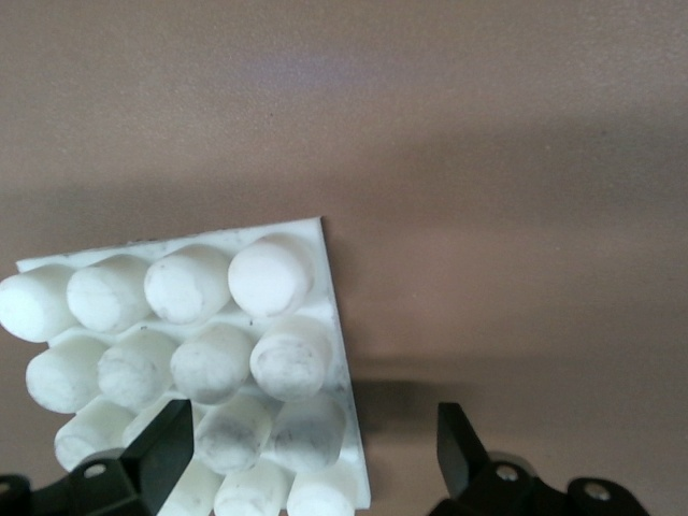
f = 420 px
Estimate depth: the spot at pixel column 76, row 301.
Approximately 5.8 inches.
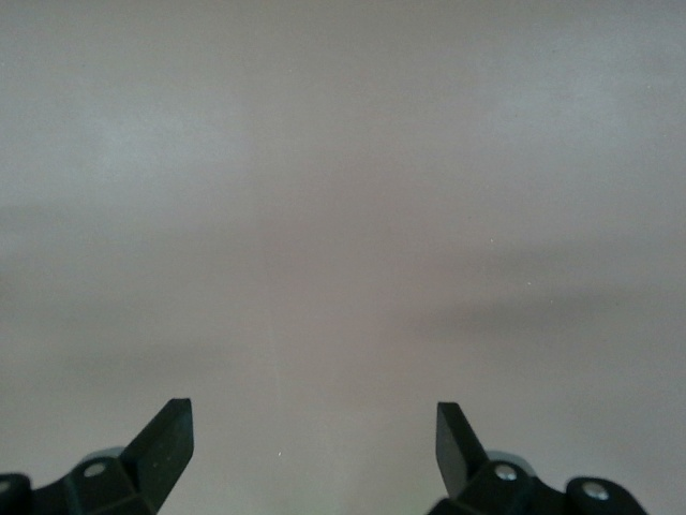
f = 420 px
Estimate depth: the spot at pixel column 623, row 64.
Approximately 19.8 inches.
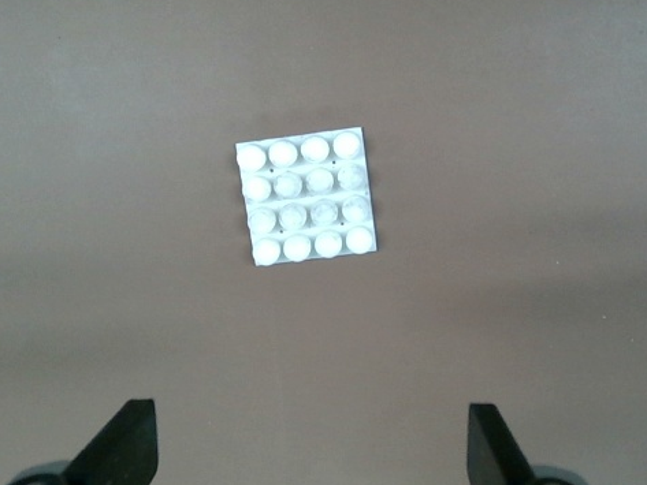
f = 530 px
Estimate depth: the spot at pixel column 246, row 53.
Approximately 20.5 inches.
